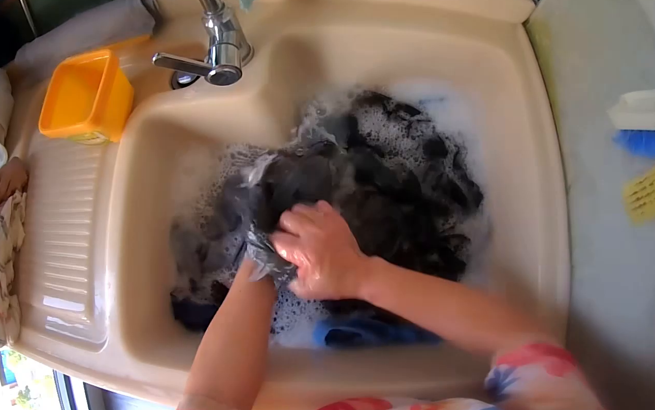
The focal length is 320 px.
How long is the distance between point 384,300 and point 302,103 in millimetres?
344

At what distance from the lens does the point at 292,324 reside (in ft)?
1.452

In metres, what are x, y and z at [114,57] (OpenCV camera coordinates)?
(-0.284, -0.205, 0.323)

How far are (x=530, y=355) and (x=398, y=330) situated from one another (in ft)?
0.751

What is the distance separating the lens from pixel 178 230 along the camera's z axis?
466 mm

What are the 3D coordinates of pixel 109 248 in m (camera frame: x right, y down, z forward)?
(-0.300, 0.052, 0.358)

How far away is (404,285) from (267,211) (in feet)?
0.560

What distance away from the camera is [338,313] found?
44.5cm

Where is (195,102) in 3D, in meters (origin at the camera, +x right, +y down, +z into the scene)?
(-0.182, -0.146, 0.401)

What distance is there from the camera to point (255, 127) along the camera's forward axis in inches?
18.56

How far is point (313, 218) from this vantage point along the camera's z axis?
0.338 meters

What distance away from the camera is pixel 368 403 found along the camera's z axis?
291mm

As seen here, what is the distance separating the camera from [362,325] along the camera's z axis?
0.432m

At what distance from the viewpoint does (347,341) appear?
1.406 feet

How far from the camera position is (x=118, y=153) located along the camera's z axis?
381 mm
